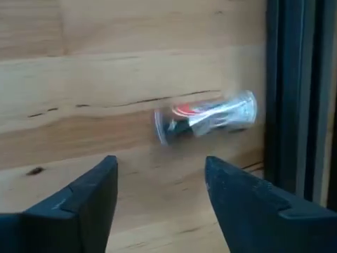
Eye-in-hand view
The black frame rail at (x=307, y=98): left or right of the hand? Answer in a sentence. In this image, the black frame rail at (x=307, y=98) sits on the gripper's right.
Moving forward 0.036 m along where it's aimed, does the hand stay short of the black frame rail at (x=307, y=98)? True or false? False
